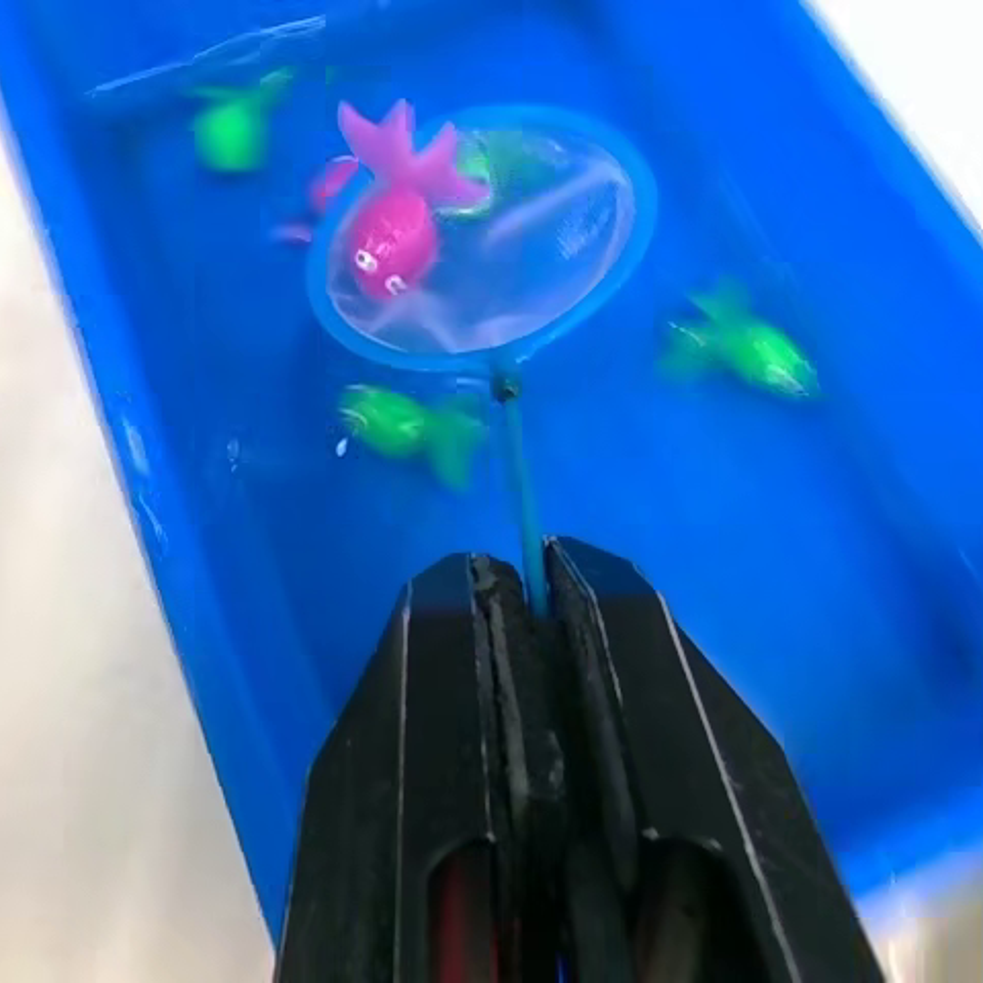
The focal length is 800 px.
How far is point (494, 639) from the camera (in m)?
0.073
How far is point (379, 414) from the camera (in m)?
0.201
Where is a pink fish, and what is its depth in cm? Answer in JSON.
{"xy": [388, 205], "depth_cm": 18.8}
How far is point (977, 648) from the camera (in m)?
0.185
